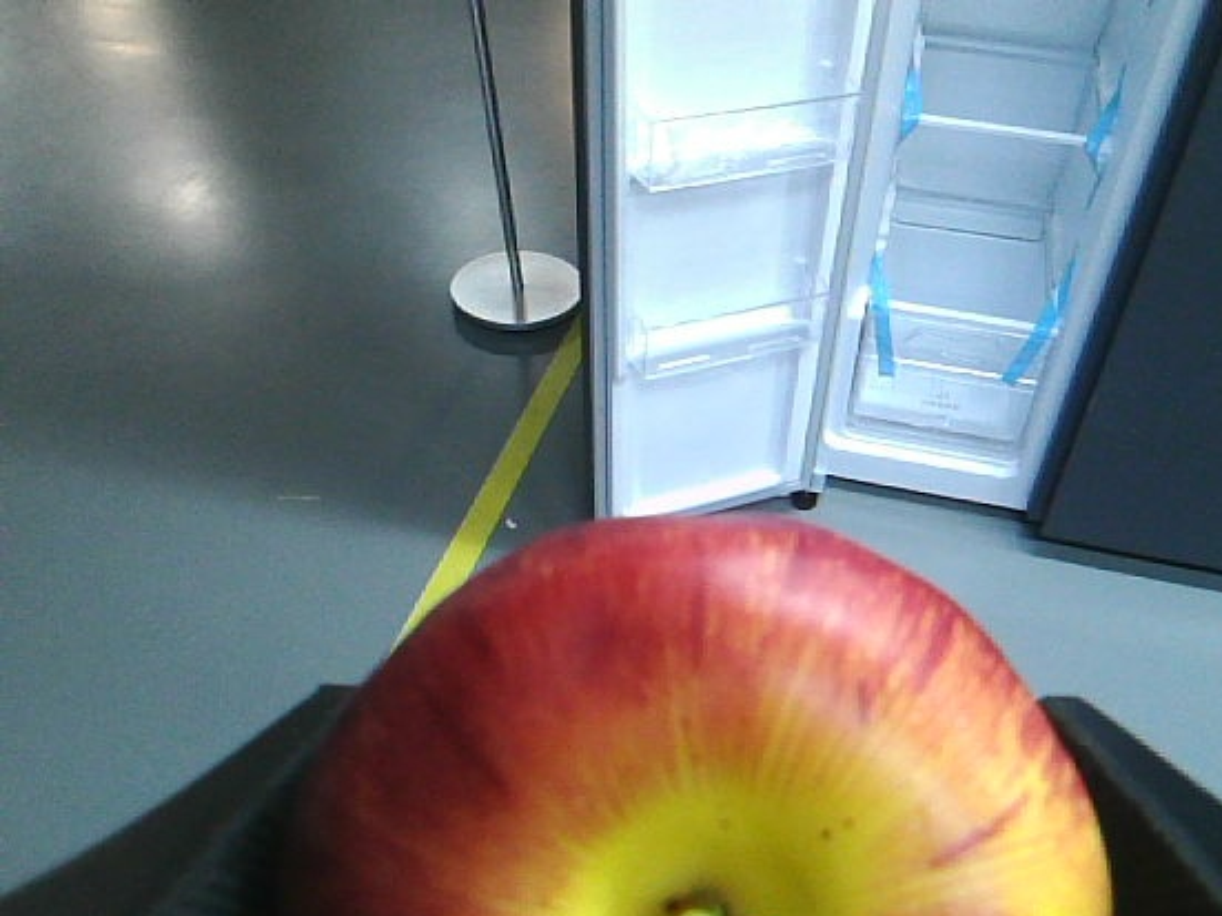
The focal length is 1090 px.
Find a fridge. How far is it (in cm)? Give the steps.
Position in the image: (859, 209)
Edges: (584, 257), (1121, 257)
Size in pixels = 1121 − 584 = 537 px
True size ≈ 73.4 cm
Depth = focal length × true size ÷ size in pixels = 1090 × 73.4 ÷ 537 = 149.0 cm
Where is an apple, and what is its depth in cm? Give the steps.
Position in the image: (697, 792)
Edges: (300, 789), (1083, 789)
Size in pixels = 1083 − 300 = 783 px
True size ≈ 6.6 cm
Depth = focal length × true size ÷ size in pixels = 1090 × 6.6 ÷ 783 = 9.2 cm
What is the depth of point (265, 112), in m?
2.878
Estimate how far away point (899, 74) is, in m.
1.440
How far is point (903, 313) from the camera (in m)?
1.677
